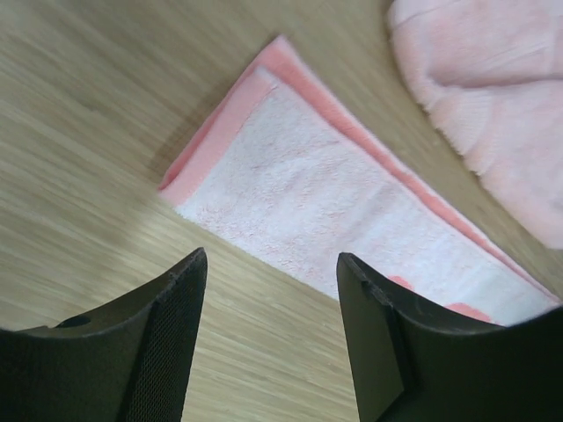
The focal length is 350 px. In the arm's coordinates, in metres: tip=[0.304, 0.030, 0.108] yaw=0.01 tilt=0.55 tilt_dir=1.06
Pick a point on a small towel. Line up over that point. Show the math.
Small towel: at (282, 175)
Spot straight below the gripper: (231, 181)
Error right in the picture ≈ 0.038 m
Error up in the picture ≈ 0.000 m
Picture right, in the arm's axes = (cos(yaw), sin(yaw)) = (cos(0.01), sin(0.01)) = (1.000, 0.010)
Picture up, in the arm's axes = (-sin(yaw), cos(yaw)) = (-0.010, 1.000)
Move = error right × picture right + error up × picture up = 0.038 × (1.000, 0.010) + 0.000 × (-0.010, 1.000) = (0.038, 0.000) m
New position = tip + move = (0.304, 0.030) + (0.038, 0.000) = (0.342, 0.030) m
Distance to move = √(0.038² + 0.000²) = 0.038 m
Lined up to begin with (within 0.02 m)? 0.038 ≥ 0.02, so no
